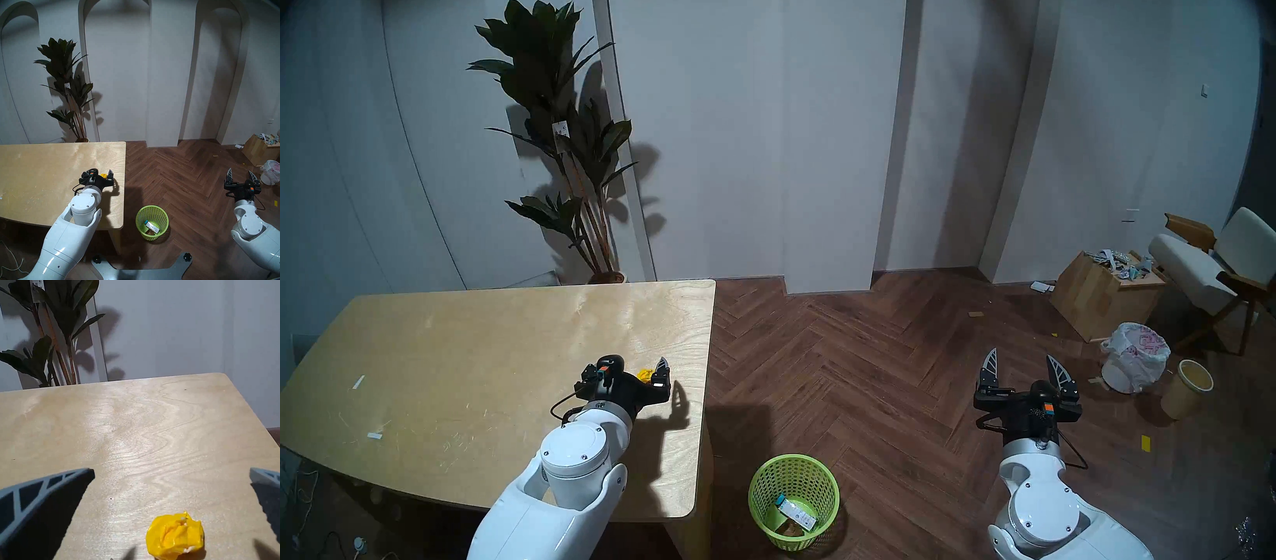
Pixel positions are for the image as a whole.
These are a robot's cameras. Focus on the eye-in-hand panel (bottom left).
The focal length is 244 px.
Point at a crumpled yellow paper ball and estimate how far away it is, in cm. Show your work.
Pixel: (175, 537)
Edges: (145, 542), (204, 532)
Apparent size = √((204 − 145)² + (542 − 532)²) = 60 px
Real size ≈ 3.6 cm
Depth = focal length × real size ÷ apparent size = 244 × 3.6 ÷ 60 = 14.6 cm
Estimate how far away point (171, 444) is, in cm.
26.3
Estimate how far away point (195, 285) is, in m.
1.424
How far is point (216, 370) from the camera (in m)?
1.653
